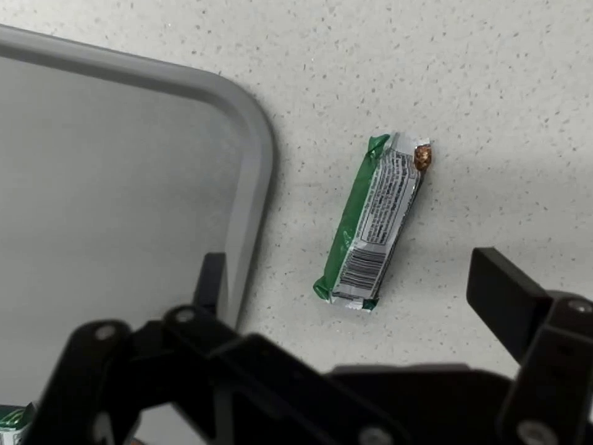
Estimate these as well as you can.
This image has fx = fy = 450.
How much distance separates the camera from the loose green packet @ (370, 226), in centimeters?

It's 31.4 cm away.

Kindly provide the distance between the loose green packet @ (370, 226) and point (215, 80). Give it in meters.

That's roughly 0.142 m.

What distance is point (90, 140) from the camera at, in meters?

Somewhere near 0.299 m.

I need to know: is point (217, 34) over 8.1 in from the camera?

yes

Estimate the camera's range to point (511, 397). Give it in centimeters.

Somewhere near 8.0 cm.

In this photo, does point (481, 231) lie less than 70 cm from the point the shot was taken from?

yes

